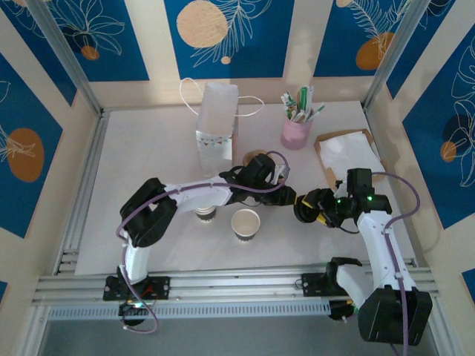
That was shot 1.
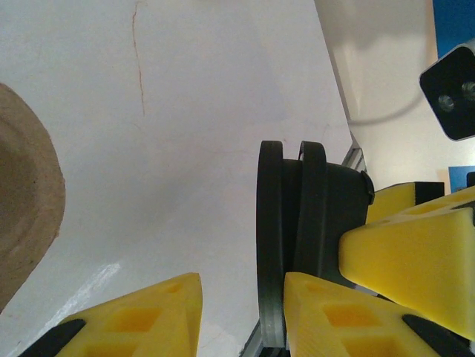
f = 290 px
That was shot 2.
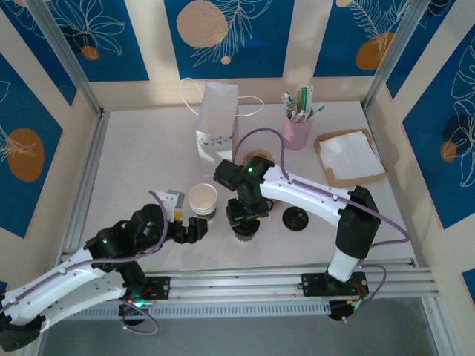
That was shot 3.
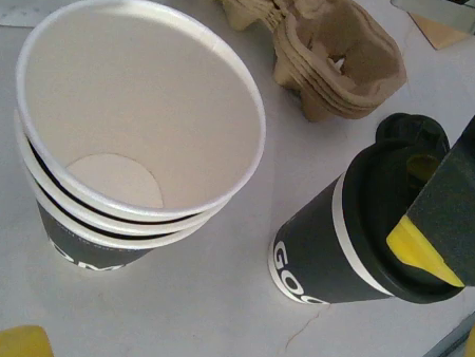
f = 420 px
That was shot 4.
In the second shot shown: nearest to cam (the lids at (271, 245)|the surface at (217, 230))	The lids at (271, 245).
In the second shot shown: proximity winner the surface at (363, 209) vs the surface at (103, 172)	The surface at (363, 209).
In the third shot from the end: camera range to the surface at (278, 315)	10.0 cm.
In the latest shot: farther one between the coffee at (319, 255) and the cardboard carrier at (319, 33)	The cardboard carrier.
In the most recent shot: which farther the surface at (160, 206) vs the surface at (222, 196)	The surface at (160, 206).
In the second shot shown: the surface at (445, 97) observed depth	14.9 cm.
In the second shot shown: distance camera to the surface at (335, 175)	10.9 cm.
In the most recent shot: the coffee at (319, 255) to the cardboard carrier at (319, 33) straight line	22.3 cm.
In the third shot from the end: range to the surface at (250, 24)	27.8 cm.
